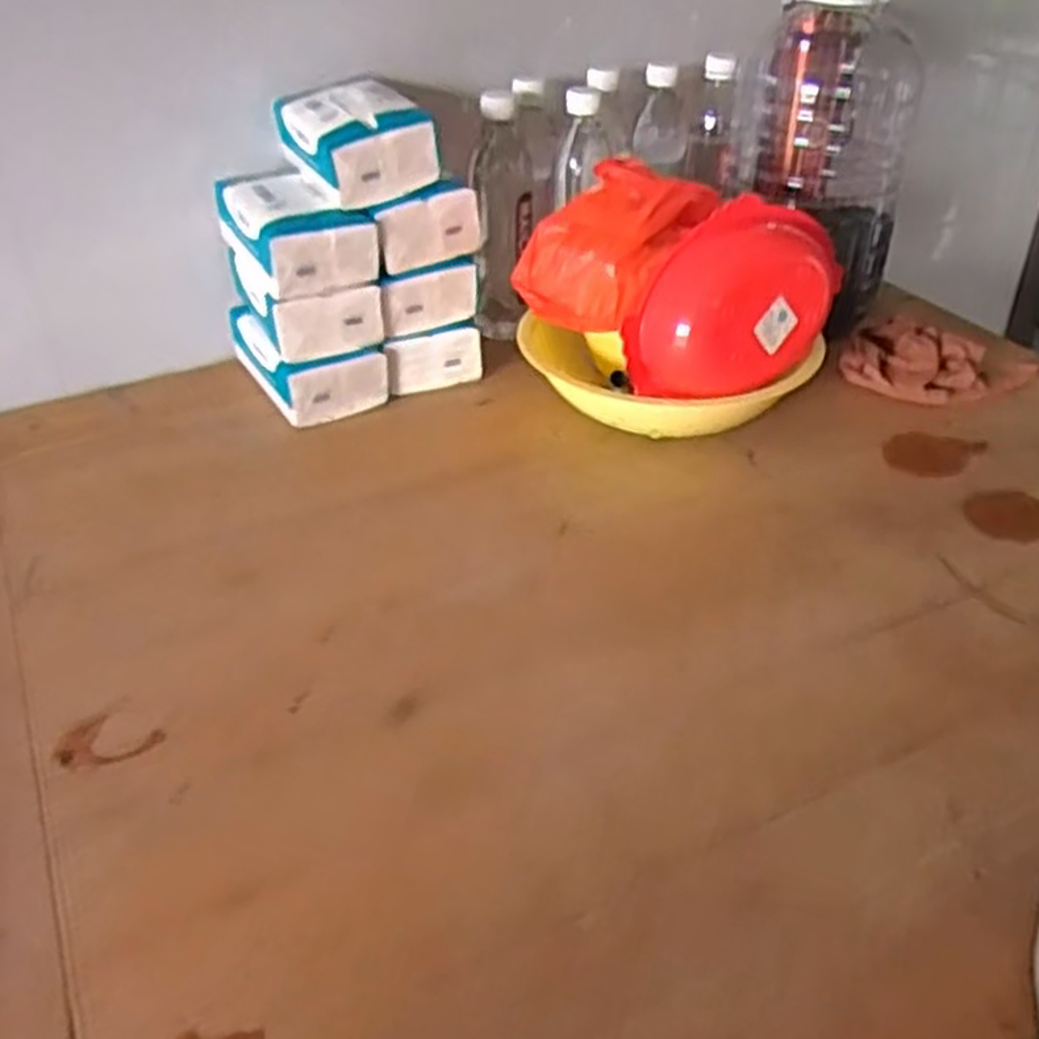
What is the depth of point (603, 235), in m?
0.766
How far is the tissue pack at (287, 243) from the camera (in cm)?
84.2
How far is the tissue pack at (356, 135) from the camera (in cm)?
83.9
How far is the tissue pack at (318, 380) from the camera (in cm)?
91.1
